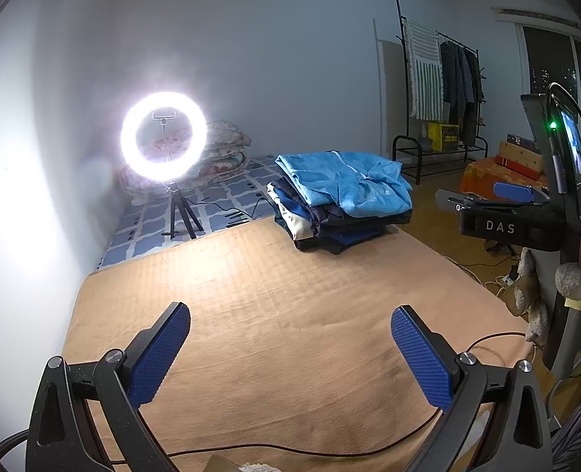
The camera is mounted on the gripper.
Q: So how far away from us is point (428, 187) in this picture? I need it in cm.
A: About 182.9 cm.
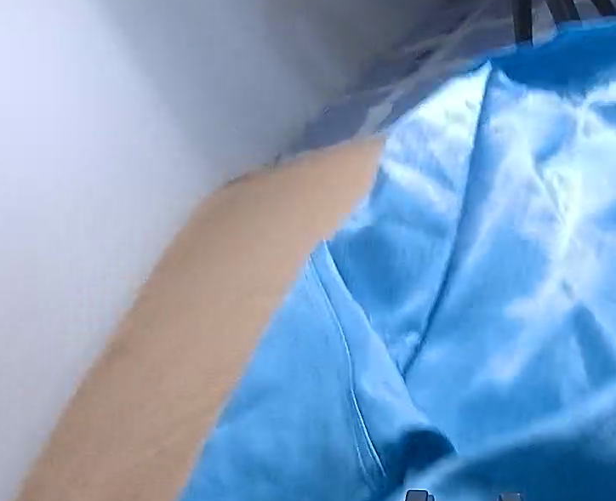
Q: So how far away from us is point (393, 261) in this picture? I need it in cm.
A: About 25.1 cm.
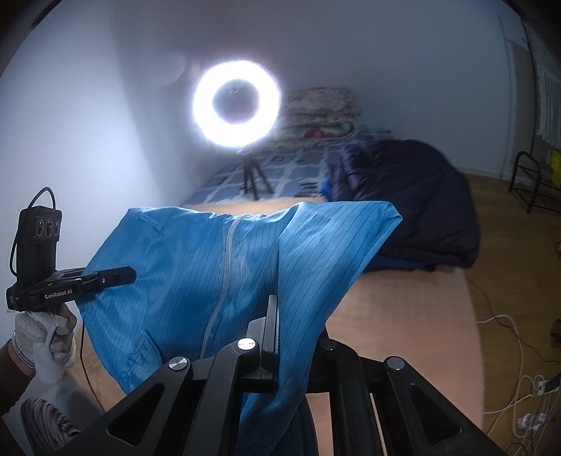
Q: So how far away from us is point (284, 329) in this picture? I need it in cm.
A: About 8.5 cm.
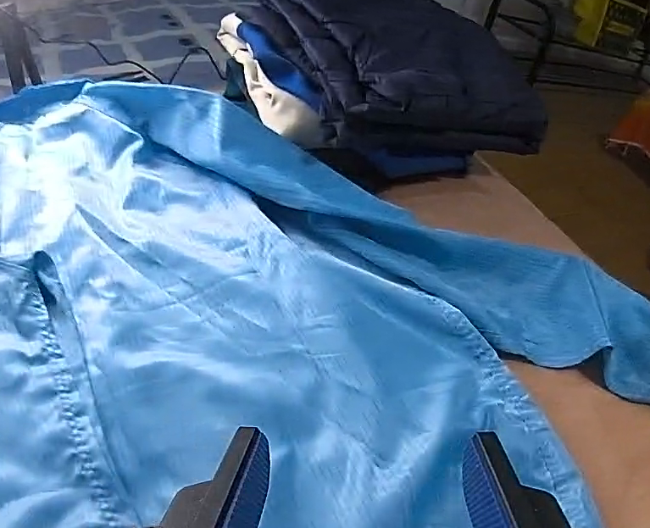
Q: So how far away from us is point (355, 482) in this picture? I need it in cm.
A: About 29.6 cm.
